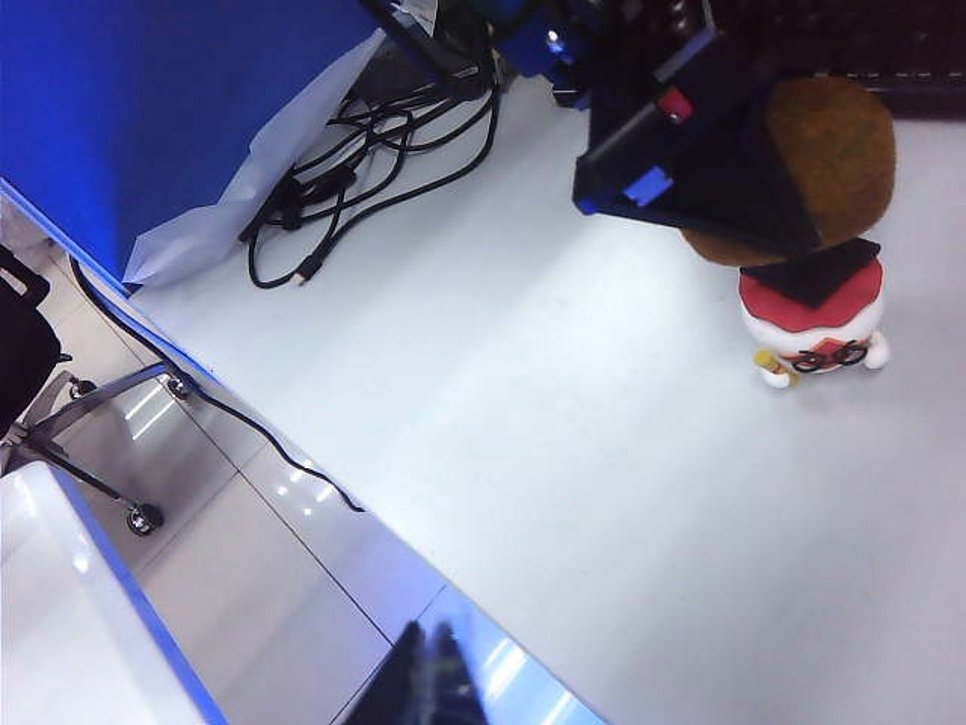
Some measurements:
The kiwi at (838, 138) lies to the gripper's right.
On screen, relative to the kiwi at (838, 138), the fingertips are lower.
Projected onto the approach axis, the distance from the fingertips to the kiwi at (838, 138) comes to 14.8cm.
